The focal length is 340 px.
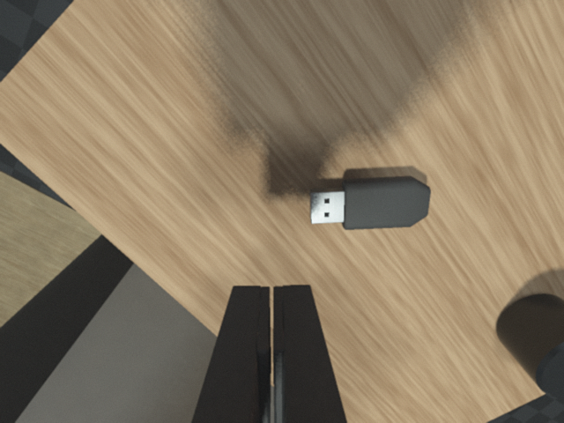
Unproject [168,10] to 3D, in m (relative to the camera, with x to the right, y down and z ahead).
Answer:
(-0.034, -0.061, 0.102)

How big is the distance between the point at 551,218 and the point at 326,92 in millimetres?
101

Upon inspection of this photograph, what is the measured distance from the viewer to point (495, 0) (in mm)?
103

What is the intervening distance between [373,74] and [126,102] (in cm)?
8.2

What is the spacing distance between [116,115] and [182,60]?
0.03 m

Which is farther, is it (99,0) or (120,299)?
(120,299)

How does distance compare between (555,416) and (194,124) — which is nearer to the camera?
(194,124)

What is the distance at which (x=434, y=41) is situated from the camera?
0.11 meters

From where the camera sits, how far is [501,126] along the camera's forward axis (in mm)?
117

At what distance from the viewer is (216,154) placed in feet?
0.39

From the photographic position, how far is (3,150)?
0.385 ft

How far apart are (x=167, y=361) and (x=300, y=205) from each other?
0.47m

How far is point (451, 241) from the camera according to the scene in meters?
0.13

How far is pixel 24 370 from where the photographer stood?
14.31 inches

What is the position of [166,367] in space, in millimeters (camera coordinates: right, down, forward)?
(-168, 226, 491)

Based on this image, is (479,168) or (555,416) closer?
(479,168)

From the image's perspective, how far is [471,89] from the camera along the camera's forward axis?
0.11 metres
